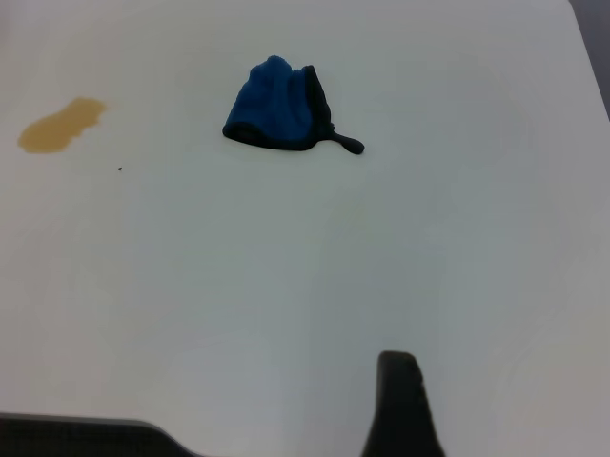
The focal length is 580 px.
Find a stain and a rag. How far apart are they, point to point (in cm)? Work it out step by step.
Stain: at (61, 125), depth ≈ 61.7 cm
Rag: at (276, 116), depth ≈ 61.6 cm
Gap across the image ≈ 22.7 cm
Depth gap = 61.7 - 61.6 = 0.1 cm
Distance = √(gap across the image² + depth gap²) = √(22.7² + 0.1²) = 22.7 cm
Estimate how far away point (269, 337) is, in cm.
49.7
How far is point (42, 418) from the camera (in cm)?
46.0
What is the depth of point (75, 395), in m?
0.467
